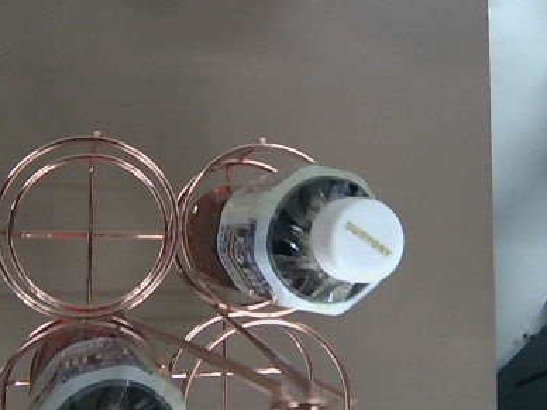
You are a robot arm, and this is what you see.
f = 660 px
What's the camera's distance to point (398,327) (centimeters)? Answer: 51.0
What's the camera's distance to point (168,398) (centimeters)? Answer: 30.3
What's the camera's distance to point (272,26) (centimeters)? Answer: 51.1
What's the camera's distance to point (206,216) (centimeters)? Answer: 41.5
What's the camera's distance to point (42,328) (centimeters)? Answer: 42.5
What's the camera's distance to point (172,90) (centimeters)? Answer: 48.5
